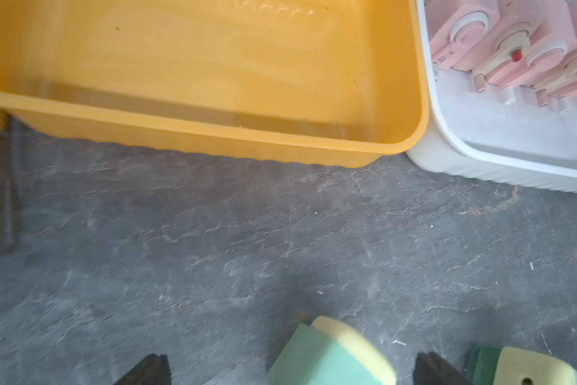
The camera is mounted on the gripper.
| wrist-cam gripper alignment to the pink sharpener near (462, 5) (cm) | 17.8 right, then 14.5 up |
| gripper aim correction toward the yellow plastic bin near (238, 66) (cm) | 5.3 left, then 9.3 up |
| forward reach from fingertips to the pink sharpener near (462, 5) (cm) | 27.1 |
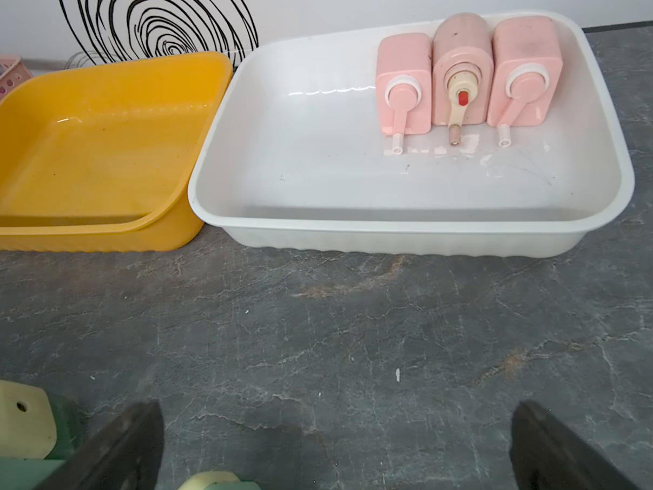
| wrist-cam gripper alignment to the pink sharpener near (527, 55) (cm) | 16.6 right, then 6.1 up |
| forward reach from fingertips to the white storage box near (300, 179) (cm) | 31.2 |
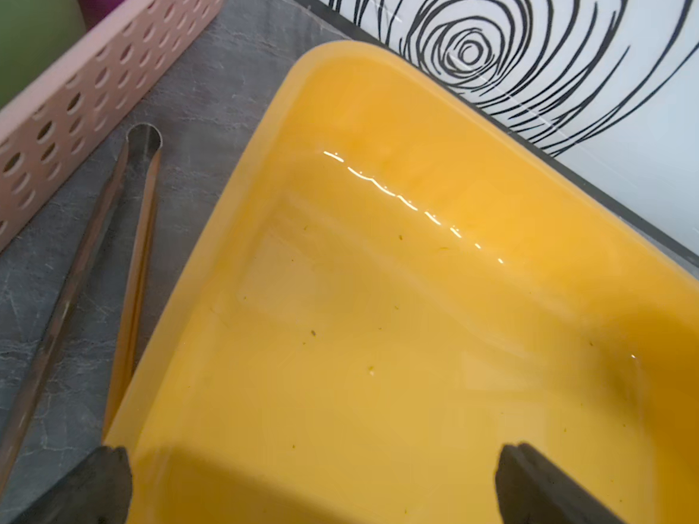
| forward reach from fingertips to the yellow bin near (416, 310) (cm) | 13.6 |
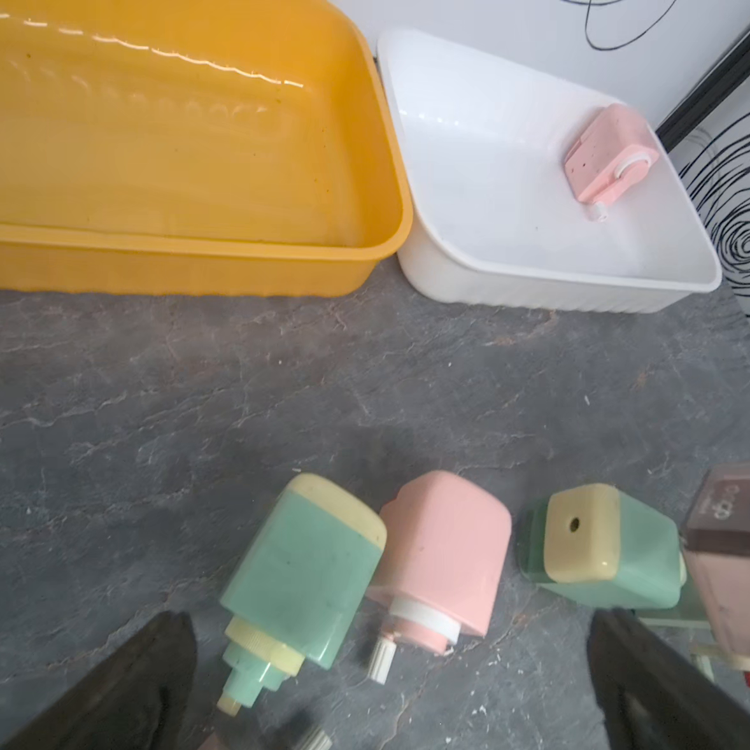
| forward reach from fingertips to the yellow bin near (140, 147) (cm) | 29.3 |
